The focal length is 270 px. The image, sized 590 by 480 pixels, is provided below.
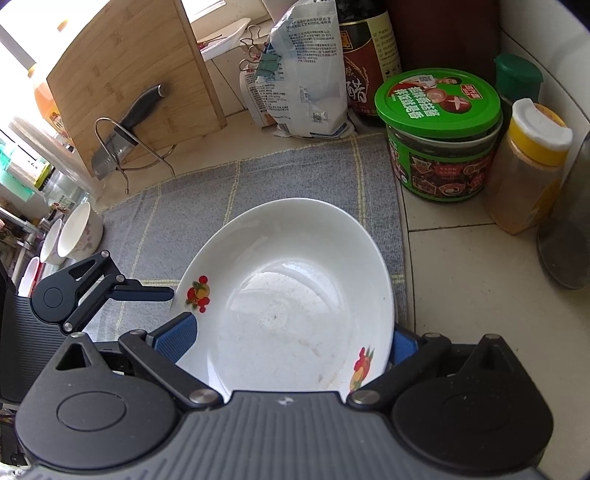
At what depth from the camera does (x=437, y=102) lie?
0.503ft

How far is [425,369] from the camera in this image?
69 millimetres

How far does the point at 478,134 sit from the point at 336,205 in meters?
0.14

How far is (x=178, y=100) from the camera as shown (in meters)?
0.28

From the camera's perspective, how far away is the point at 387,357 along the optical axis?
10.0cm

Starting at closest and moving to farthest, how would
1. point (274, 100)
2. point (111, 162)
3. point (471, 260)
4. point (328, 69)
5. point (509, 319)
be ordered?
point (509, 319), point (471, 260), point (328, 69), point (274, 100), point (111, 162)

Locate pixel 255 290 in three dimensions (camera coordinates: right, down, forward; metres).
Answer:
(-0.022, 0.027, 0.194)

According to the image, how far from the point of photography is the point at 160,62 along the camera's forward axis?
24.5cm

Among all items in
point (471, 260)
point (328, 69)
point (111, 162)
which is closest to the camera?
point (471, 260)

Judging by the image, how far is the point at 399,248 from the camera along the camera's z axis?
0.20 m

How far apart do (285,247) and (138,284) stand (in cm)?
12.5

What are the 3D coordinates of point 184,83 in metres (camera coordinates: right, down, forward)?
(-0.118, -0.196, 0.260)

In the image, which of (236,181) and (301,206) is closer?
(301,206)

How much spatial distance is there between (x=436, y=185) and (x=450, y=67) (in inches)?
5.06

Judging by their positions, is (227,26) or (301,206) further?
(227,26)

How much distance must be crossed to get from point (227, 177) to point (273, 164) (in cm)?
6.2

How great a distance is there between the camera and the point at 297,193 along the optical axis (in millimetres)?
267

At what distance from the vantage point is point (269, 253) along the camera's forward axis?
194 millimetres

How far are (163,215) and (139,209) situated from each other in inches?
2.95

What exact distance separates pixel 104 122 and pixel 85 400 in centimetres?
44.3

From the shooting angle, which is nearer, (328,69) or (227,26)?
(328,69)

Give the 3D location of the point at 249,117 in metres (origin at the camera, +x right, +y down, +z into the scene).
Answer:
(-0.055, -0.205, 0.381)

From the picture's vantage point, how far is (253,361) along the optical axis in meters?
0.17
